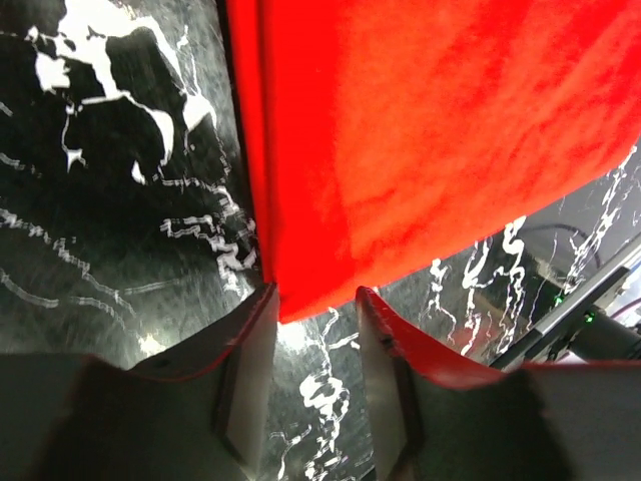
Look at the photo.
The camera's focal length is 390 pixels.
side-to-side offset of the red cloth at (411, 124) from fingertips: Right: 35 millimeters.
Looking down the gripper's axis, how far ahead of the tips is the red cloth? 48 millimeters.
